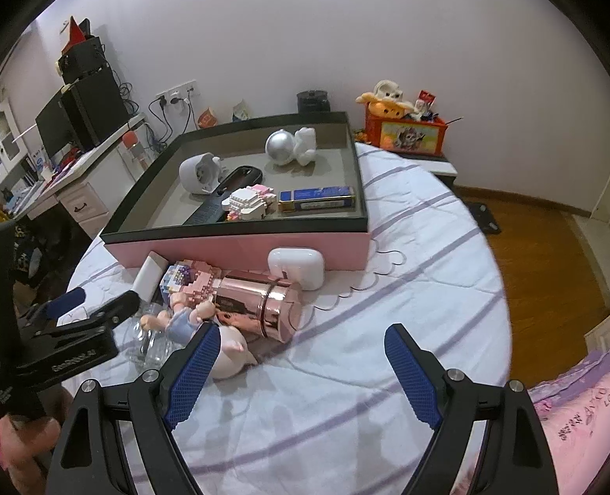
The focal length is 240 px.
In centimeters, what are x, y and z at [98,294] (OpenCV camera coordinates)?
(-25.5, 5.3, 21.4)

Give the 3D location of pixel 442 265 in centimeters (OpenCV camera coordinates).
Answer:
(12.6, 1.5, 19.5)

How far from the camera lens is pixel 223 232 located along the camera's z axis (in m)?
0.182

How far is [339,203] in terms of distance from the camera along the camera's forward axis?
0.812 feet

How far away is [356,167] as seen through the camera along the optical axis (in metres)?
0.219

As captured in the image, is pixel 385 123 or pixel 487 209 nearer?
pixel 385 123

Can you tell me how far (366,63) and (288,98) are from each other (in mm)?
395

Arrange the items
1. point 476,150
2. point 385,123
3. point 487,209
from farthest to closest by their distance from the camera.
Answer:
point 487,209 → point 476,150 → point 385,123

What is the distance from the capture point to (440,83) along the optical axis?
0.811m

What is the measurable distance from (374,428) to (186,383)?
0.402 feet

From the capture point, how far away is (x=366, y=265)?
200mm

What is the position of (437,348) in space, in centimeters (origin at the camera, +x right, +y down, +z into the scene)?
(10.0, 7.3, 14.9)

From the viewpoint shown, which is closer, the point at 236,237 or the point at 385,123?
the point at 236,237

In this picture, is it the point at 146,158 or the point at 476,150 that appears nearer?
the point at 146,158

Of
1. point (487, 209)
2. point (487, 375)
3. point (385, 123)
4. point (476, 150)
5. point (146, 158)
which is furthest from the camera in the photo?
point (487, 209)

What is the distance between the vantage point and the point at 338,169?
0.301m

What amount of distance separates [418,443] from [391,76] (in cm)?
120.6

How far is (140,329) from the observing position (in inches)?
7.23

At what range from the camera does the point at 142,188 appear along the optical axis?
0.268 metres

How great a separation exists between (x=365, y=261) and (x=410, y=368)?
122 mm

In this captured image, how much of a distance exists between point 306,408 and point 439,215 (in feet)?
0.746

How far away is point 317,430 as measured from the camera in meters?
0.124

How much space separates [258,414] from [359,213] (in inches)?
7.96
